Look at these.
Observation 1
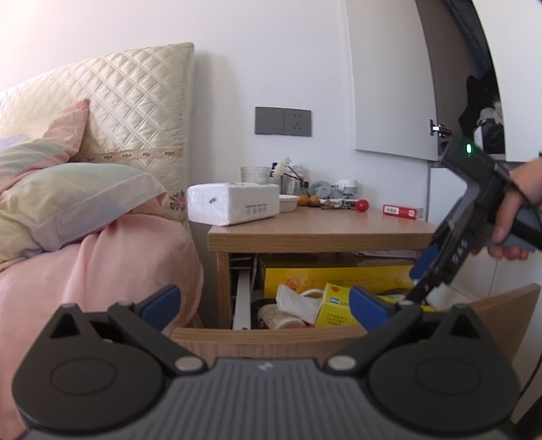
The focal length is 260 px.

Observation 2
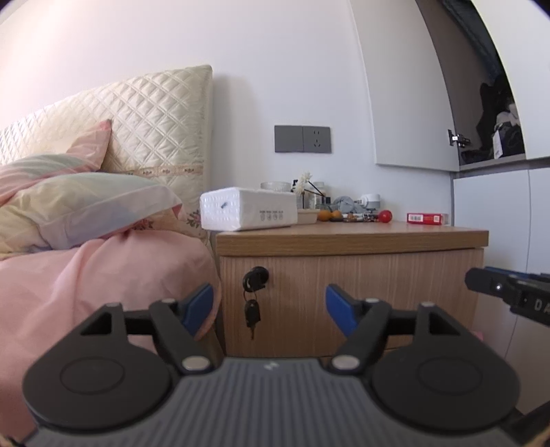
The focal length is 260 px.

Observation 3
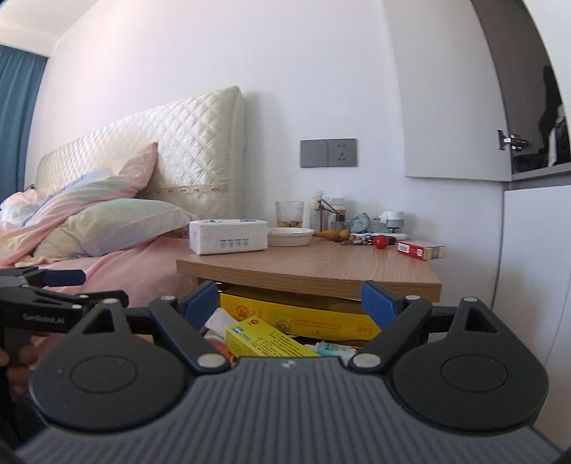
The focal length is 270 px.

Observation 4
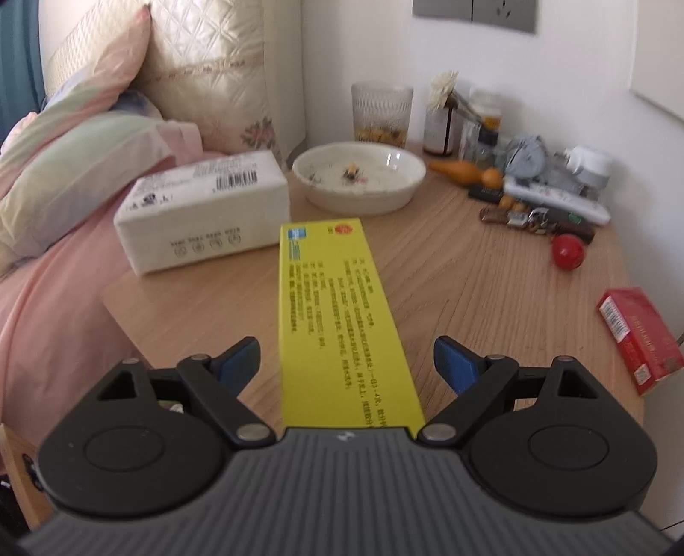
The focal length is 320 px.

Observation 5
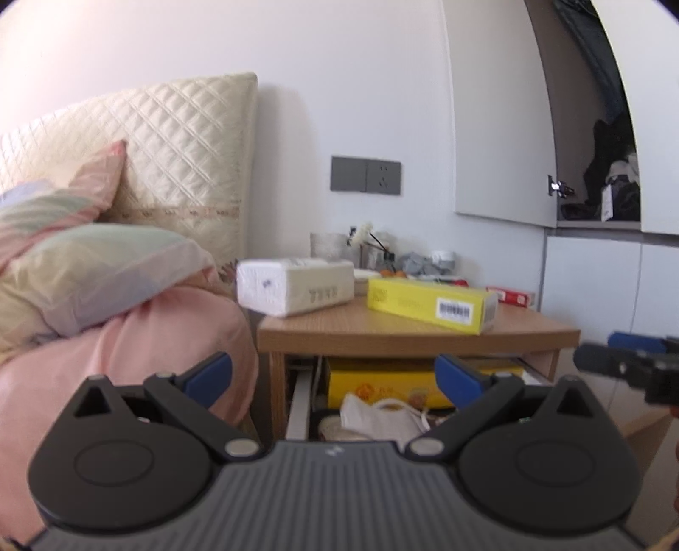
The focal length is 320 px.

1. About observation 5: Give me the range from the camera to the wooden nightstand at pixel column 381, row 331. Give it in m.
0.307
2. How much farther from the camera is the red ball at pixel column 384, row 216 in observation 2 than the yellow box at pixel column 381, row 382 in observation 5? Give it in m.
0.178
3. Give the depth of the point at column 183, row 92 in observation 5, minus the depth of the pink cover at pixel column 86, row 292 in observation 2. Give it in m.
0.369
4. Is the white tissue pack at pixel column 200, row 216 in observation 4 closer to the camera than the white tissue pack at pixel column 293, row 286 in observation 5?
Yes.
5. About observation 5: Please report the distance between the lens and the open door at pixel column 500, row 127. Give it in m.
0.689
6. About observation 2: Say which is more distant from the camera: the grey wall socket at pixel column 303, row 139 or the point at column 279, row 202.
grey wall socket at pixel column 303, row 139
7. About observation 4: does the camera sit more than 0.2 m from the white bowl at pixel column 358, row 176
Yes.
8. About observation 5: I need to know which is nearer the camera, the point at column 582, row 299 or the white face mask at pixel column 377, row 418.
white face mask at pixel column 377, row 418
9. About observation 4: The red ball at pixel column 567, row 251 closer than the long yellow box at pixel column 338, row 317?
No.
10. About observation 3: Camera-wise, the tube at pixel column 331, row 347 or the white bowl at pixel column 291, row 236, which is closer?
tube
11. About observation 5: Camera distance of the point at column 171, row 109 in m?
0.534
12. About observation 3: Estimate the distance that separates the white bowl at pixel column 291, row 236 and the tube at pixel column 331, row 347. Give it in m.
0.269
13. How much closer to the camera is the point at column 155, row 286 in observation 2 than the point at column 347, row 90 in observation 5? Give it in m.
0.396
